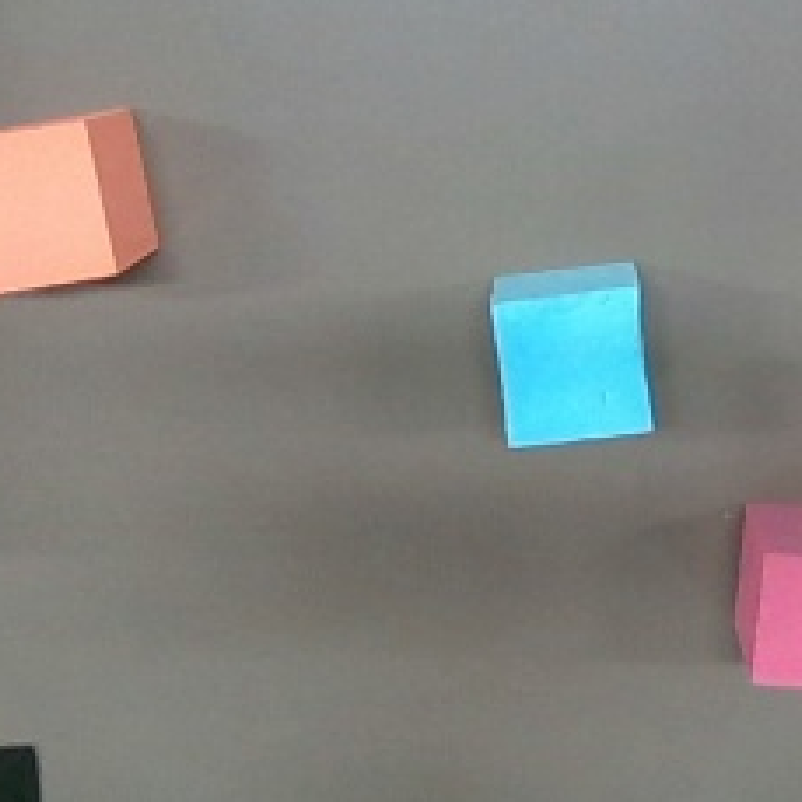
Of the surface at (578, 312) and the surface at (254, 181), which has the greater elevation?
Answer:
surface at (578, 312)
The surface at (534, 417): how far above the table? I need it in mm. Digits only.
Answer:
61
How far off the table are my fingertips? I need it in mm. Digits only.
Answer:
433
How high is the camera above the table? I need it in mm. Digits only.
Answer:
582
